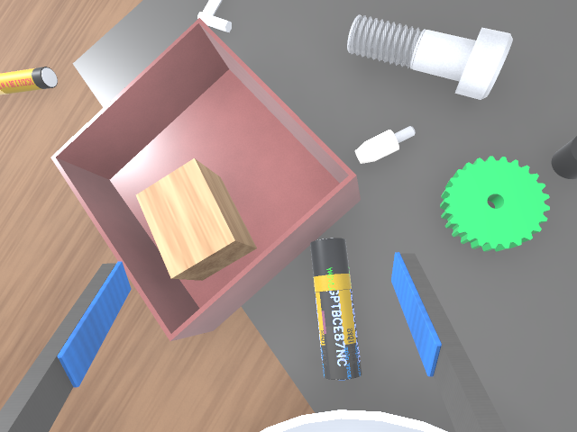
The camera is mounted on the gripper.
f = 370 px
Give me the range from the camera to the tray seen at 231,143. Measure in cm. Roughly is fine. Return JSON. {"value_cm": 22}
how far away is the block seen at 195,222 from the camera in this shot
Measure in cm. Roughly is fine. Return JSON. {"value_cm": 18}
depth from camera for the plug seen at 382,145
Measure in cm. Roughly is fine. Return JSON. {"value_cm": 19}
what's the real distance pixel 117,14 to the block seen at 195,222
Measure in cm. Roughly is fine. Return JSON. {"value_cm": 19}
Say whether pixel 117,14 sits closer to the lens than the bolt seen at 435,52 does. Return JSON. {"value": false}
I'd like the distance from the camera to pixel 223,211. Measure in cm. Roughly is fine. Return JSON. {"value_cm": 18}
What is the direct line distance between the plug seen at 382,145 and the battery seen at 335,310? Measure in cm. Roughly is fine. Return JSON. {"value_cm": 9}
